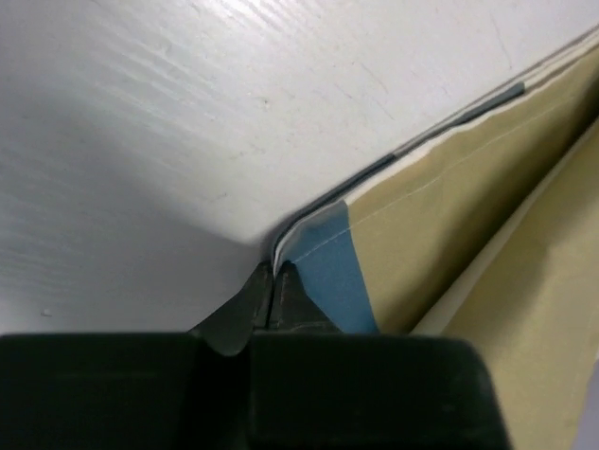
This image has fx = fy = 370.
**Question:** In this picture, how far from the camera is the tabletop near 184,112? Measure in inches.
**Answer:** 4.0 in.

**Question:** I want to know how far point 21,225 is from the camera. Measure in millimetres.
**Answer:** 98 mm.

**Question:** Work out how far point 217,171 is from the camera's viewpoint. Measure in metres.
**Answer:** 0.115 m.

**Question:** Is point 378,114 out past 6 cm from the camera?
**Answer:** Yes.

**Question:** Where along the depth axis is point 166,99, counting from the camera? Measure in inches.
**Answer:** 3.8 in.

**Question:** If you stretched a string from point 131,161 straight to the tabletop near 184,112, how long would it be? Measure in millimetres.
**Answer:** 20 mm.

